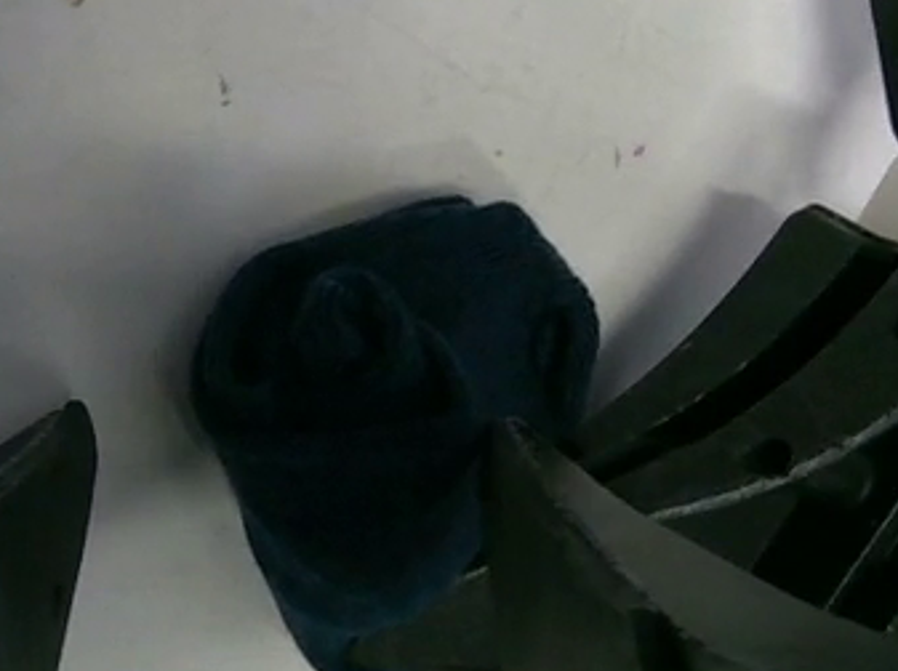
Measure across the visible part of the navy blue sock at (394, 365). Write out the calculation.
Actual span ≈ 7.2 cm
Edge pixels: (267, 578), (490, 206)
Span in pixels = √((490 − 267)² + (578 − 206)²) = 434 px
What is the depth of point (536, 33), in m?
0.177
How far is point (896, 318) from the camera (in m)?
0.179
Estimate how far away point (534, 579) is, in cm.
10.9
